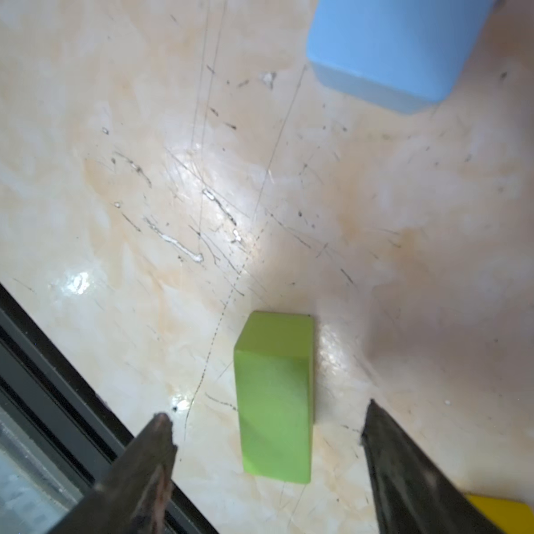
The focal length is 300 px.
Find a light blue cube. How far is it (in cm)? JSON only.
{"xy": [387, 50], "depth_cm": 5.9}
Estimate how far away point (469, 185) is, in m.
0.088
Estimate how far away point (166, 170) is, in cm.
10.9
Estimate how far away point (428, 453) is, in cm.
11.8
